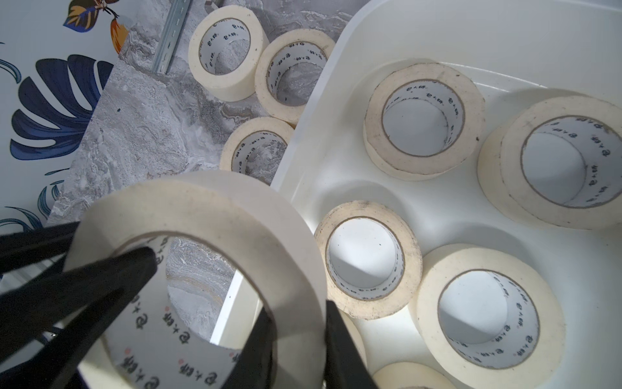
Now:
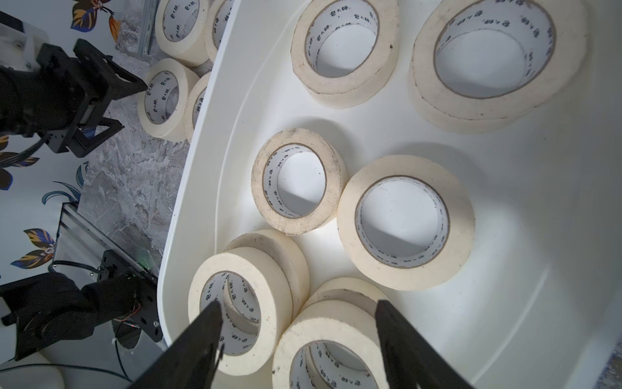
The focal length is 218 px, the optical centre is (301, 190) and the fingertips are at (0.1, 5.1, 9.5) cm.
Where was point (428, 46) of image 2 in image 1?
[515, 147]
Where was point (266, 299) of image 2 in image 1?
out of view
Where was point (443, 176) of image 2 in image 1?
[532, 277]
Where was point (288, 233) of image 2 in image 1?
[354, 316]
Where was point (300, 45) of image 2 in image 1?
[376, 115]
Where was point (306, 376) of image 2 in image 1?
out of view
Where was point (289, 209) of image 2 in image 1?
[344, 280]
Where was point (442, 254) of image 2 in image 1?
[532, 358]
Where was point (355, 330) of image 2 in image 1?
out of view
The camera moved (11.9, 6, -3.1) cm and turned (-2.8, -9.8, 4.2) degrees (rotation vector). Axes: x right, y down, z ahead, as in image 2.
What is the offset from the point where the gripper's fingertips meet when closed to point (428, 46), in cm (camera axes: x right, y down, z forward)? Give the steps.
Match in image 1: (515, 147)
Lens distortion: small
Corrected for the turn = (515, 147) rotated by (2.8, 9.8, -4.2) degrees = (603, 104)
Parallax in x = 603 - 428 = 175 px
Pixels from centre = 603 - 301 = 302 px
Depth = (focal length * move right - pixels from centre * move ahead) / parallax = (218 * 11.9 - 302 * (-3.1)) / 175 = (2594.2 - (-936.2)) / 175 = 3530.4 / 175 = 20.2 cm
Right of the camera: about 11.9 cm
Down from the camera: about -12.5 cm
Offset = (right, down, depth) - fingertips = (11.9, -12.5, 20.2) - (0.1, 5.1, 9.5) = (11.8, -17.6, 10.7) cm
Between the fingers? no
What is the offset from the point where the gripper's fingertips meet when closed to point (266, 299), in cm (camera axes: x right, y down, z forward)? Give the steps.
Match in image 1: out of view, so can't triangulate
Depth: about 21.4 cm
Right of the camera: about -3.4 cm
Down from the camera: about 10.0 cm
Offset = (right, down, depth) - fingertips = (-3.4, 10.0, 21.4) - (0.1, 5.1, 9.5) = (-3.5, 4.9, 11.9) cm
Between the fingers? no
